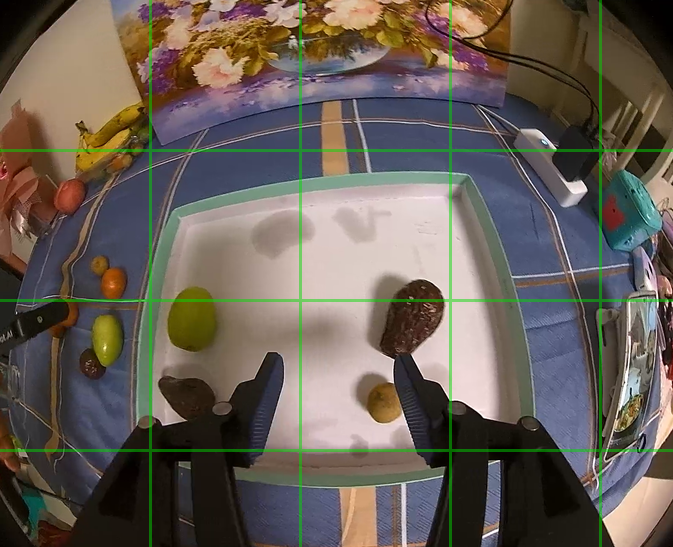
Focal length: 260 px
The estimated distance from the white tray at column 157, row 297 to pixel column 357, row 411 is 19.6 cm.
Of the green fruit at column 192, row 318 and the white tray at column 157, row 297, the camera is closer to the green fruit.
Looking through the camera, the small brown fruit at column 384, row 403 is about 14.6 cm away.
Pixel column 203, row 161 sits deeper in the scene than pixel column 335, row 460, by 14.9 cm.
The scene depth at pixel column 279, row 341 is 19.0 cm.
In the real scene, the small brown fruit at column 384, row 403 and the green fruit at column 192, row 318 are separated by 14.5 cm, point to point.
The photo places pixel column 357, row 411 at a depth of 16.3 cm.
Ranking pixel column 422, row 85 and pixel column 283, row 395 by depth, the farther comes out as pixel column 422, row 85.
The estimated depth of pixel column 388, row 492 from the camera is 13.5 cm.
